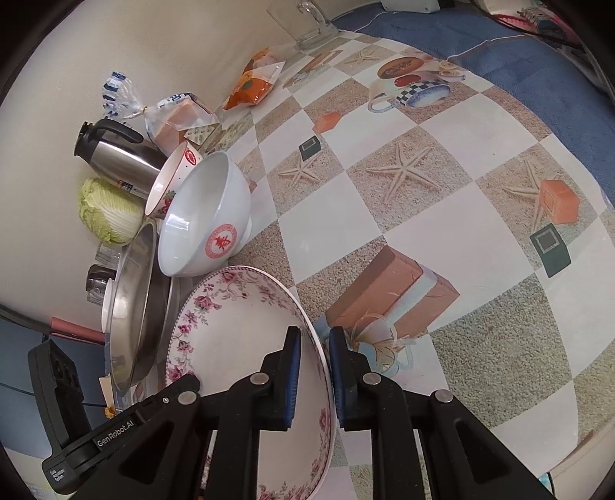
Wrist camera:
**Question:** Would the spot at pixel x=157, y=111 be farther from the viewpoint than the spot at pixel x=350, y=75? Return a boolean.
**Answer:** true

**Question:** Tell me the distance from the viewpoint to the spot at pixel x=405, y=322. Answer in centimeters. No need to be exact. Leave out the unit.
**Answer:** 11

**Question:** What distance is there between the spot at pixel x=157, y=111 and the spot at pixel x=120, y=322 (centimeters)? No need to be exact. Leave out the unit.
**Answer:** 37

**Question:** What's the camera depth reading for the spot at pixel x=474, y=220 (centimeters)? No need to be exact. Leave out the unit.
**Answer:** 10

